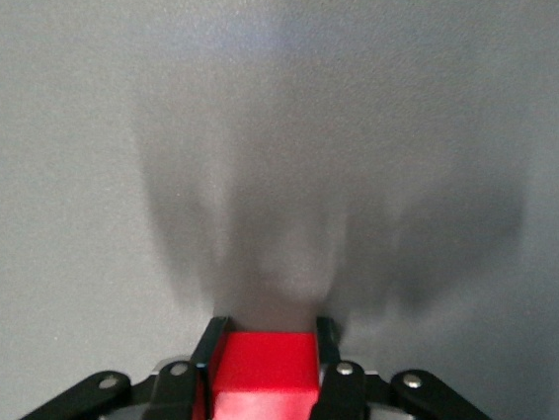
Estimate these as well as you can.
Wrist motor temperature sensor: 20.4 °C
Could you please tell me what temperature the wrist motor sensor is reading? The wrist motor temperature sensor is reading 20.4 °C.
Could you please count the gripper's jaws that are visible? Two jaws
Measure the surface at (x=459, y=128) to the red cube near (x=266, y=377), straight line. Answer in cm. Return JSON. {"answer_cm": 11.0}
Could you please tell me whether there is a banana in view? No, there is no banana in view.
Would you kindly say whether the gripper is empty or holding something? Holding something
